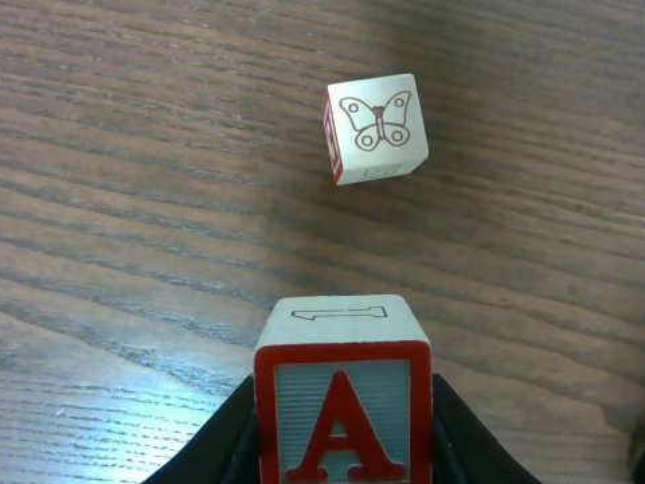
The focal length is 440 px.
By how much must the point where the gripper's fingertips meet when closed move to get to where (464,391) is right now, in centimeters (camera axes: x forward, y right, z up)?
(7.8, 5.4, -2.6)

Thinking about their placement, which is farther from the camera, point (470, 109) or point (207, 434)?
point (470, 109)

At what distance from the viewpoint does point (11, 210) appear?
0.166 m

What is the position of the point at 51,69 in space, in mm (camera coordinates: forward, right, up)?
(171, -104, 66)

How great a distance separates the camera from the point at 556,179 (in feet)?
0.593

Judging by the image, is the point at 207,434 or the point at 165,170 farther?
the point at 165,170

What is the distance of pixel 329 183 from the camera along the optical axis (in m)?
0.174

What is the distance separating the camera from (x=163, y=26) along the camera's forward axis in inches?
6.87

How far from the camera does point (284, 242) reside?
17.2 cm

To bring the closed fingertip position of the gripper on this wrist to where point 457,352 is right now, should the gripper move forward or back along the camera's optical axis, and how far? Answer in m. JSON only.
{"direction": "forward", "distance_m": 0.078}

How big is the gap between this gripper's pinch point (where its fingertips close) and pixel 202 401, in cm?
9.0

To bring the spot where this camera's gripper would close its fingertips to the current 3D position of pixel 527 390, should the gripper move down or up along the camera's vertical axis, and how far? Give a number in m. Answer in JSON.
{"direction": "down", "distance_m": 0.027}

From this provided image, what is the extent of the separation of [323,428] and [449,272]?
0.383 feet

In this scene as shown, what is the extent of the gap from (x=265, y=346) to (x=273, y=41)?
0.144 metres

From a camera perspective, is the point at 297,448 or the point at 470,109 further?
the point at 470,109

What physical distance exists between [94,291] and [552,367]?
18.4cm

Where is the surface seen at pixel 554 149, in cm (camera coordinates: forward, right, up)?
(18.1, 9.9, 3.9)

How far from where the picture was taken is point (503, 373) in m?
0.174

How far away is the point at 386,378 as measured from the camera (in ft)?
0.237

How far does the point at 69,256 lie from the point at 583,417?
214 mm

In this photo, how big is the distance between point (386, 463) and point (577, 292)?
0.471 ft

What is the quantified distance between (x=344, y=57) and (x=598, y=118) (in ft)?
0.373

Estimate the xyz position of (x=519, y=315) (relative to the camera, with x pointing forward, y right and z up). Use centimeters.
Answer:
(17.6, 8.1, -3.0)

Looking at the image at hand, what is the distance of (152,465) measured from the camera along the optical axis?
0.538ft

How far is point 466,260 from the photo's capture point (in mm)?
176
